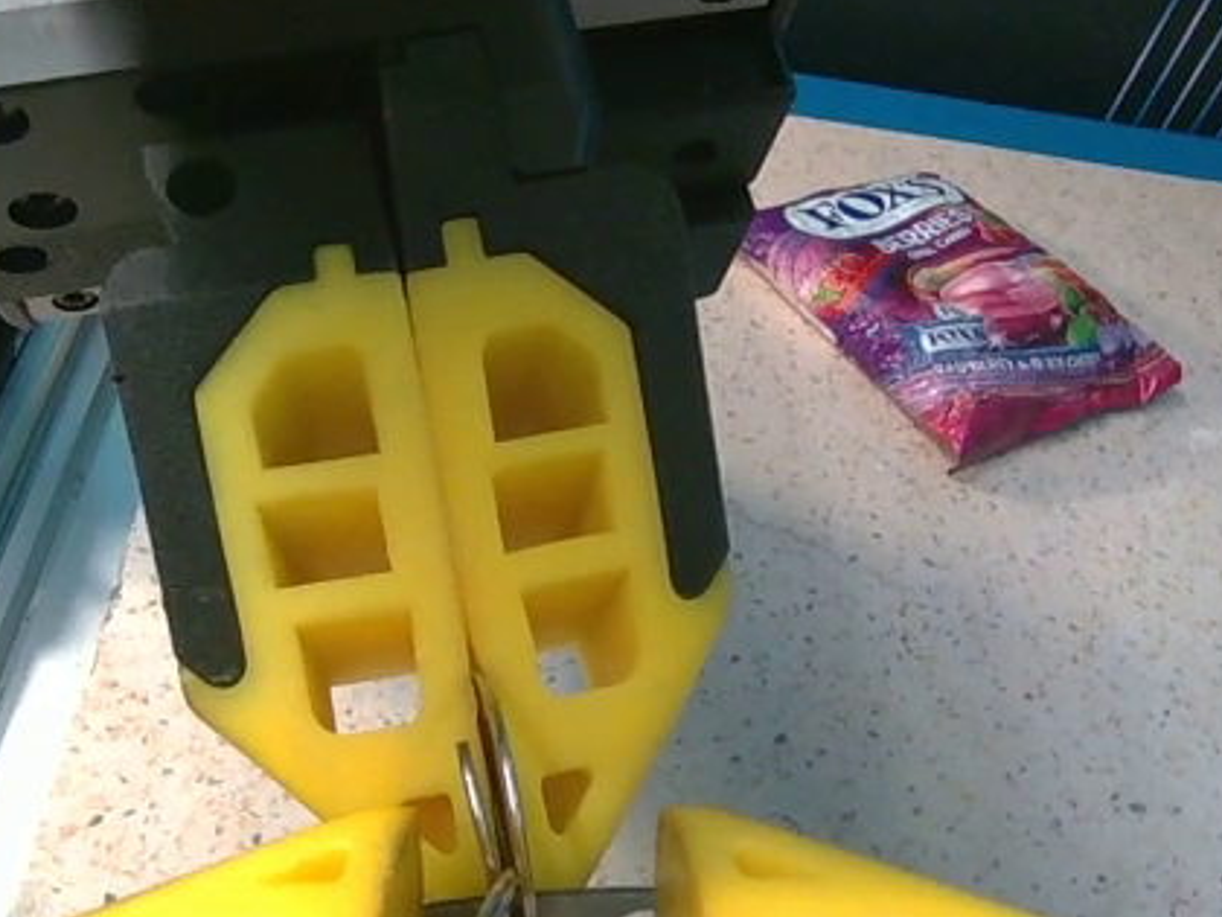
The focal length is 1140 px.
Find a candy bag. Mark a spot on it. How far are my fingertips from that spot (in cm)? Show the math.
Where the fingertips would meet: pixel (539, 865), depth: about 9.3 cm
Candy bag: pixel (987, 342), depth: about 42.7 cm
Forward = object depth - fingertip depth = 42.7 - 9.3 = 33.4 cm
Right of the fingertips: about 17.3 cm
Down from the fingertips: about -7.2 cm
Straight-line distance = sqrt(forward^2 + right^2 + down^2) = sqrt(33.4^2 + 17.3^2 + (-7.2)^2) = 38.3 cm
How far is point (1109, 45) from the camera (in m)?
0.654
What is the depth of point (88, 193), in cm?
11.5
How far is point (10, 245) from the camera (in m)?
0.120
